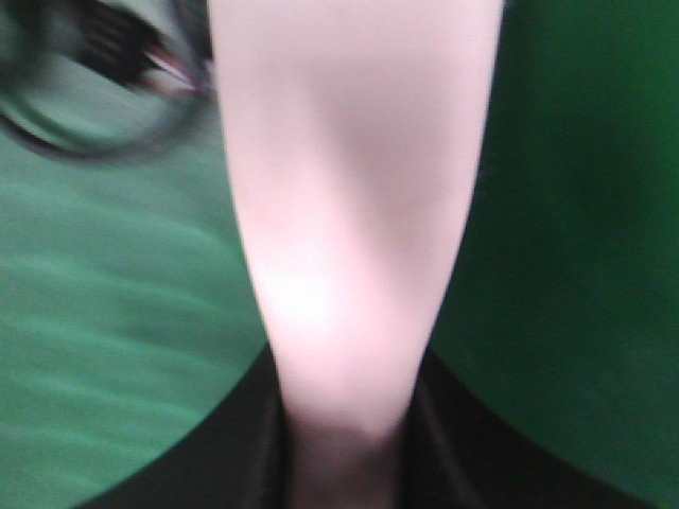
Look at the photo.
Q: How far is the point at (278, 337) from where the picture was taken? Round it.
A: Around 0.09 m
Q: How much farther than the point at (195, 451) is the point at (485, 374) from the camera? Round it.
A: Around 0.10 m
Q: Which is the far one, the point at (422, 321) or the point at (648, 112)?
A: The point at (648, 112)
Q: Looking at this photo, what's the depth of the point at (626, 45)? Round it.
A: Around 0.13 m
Q: How far off is the point at (528, 72) from whoever took this picture? Round it.
A: Around 0.13 m
